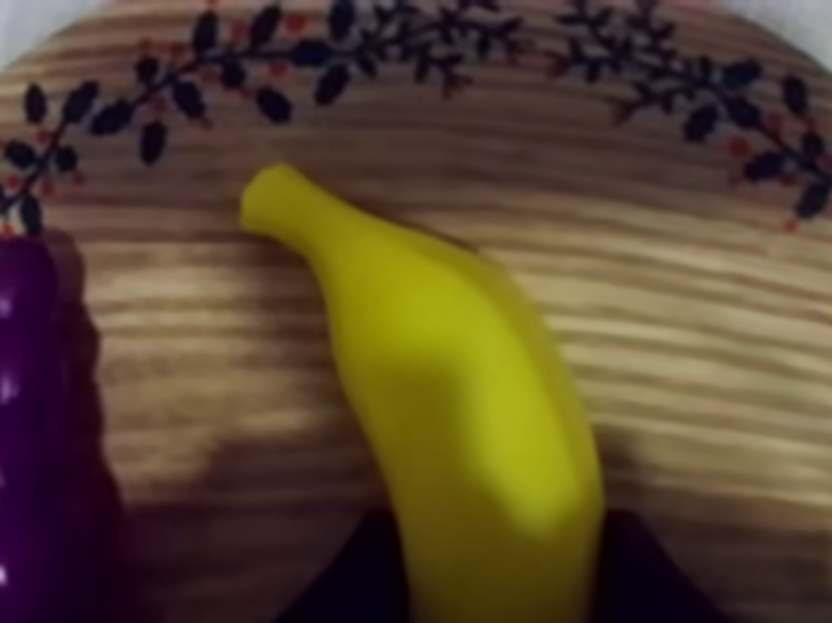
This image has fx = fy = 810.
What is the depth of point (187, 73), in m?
0.121
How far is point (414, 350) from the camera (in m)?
0.115
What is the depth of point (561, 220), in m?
0.133
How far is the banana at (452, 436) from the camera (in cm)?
12.2
